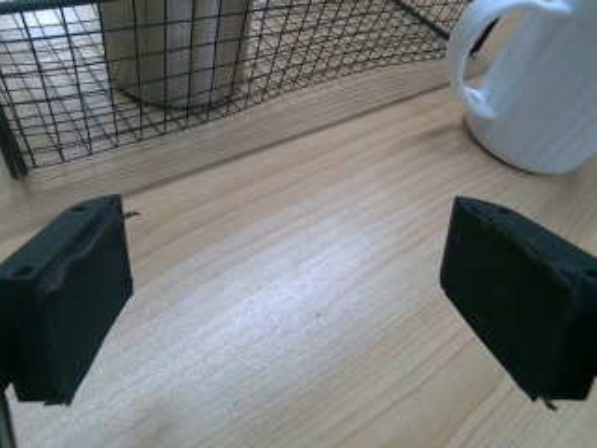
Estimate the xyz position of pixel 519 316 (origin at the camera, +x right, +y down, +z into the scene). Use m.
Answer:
(0.042, 0.018, 0.082)

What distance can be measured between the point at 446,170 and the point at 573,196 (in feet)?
0.278

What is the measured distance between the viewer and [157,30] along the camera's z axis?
19.6 centimetres

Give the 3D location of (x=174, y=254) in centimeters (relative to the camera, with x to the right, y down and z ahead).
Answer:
(-5.6, 1.4, 17.9)

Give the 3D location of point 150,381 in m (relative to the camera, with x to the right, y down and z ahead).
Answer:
(-0.055, 0.058, 0.145)

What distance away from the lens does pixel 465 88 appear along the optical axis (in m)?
0.255

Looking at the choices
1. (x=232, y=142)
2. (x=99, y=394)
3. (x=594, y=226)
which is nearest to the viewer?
(x=99, y=394)

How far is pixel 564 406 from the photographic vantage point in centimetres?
18.0

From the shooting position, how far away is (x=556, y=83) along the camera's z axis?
0.234 m

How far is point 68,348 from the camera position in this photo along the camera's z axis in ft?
0.228

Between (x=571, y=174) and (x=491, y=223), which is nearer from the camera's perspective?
(x=491, y=223)

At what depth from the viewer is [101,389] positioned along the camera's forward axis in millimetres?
139

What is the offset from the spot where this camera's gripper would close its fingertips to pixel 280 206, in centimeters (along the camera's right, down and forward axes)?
(-0.4, -0.5, 10.3)

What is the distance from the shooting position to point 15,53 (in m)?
0.232

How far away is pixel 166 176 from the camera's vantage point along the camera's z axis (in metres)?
0.205

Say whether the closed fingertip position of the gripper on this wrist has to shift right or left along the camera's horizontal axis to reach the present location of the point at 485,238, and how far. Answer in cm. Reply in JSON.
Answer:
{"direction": "right", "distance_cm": 4.6}

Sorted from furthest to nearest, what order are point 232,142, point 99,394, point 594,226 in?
point 594,226 > point 232,142 > point 99,394

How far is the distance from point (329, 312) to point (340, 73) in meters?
0.195

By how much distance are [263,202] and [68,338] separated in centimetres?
14.6

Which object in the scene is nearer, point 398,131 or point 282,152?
point 282,152

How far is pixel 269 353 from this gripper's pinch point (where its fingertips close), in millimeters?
79

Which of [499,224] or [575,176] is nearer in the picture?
[499,224]

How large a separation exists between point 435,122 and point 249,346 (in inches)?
8.27

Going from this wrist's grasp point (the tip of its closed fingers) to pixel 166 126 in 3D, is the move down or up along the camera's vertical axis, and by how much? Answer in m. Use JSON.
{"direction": "up", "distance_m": 0.052}

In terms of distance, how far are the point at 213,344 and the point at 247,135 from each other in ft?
0.421

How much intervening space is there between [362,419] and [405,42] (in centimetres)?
31.4

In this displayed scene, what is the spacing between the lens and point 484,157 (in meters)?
0.278
